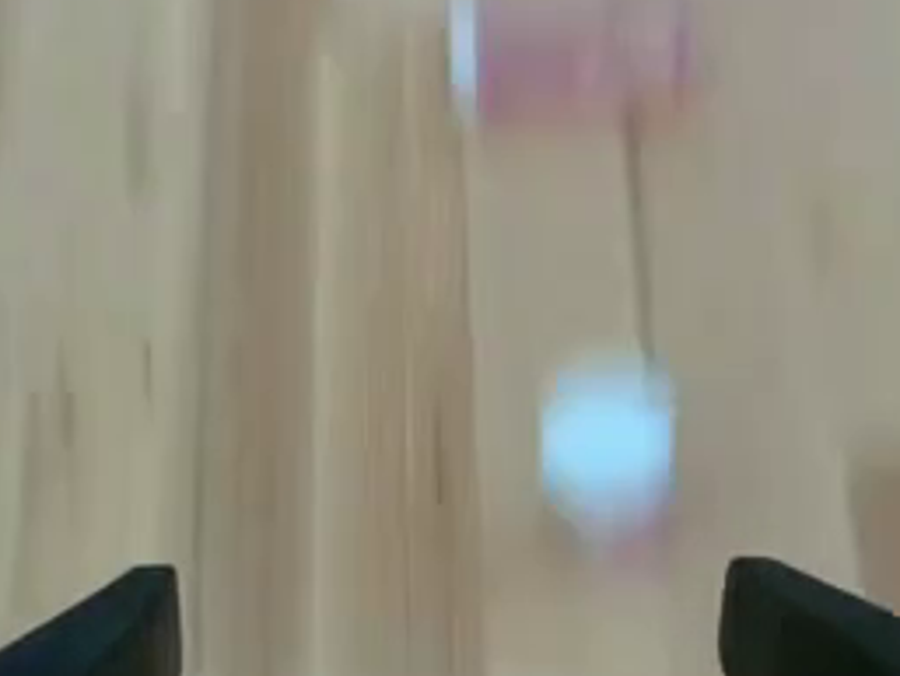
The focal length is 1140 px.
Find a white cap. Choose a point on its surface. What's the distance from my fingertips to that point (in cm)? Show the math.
Where the fingertips would meet: at (449, 615), depth ≈ 11.0 cm
White cap: at (607, 408), depth ≈ 22.8 cm
Ahead = object depth - fingertip depth = 22.8 - 11.0 = 11.8 cm
Right of the fingertips ≈ 4.3 cm
Down from the fingertips ≈ -2.1 cm
Straight-line distance = sqrt(ahead^2 + right^2 + down^2) = sqrt(11.8^2 + 4.3^2 + (-2.1)^2) = 12.7 cm
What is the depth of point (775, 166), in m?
0.302
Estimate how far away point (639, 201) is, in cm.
30.9
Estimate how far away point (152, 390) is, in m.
0.330
